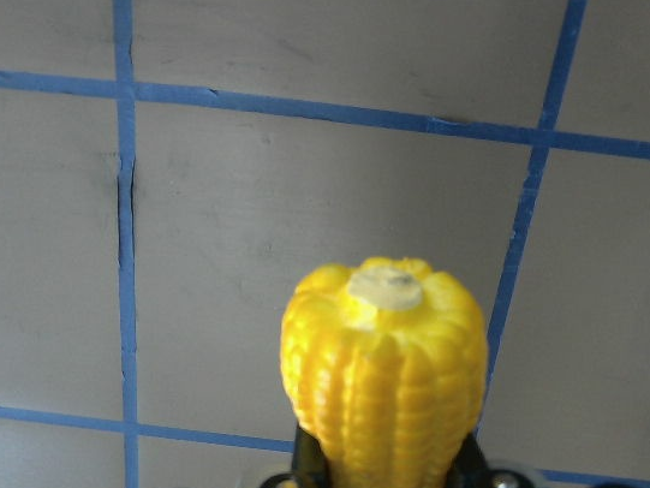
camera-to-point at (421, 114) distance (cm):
31
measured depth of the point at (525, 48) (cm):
30
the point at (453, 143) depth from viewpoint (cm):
32
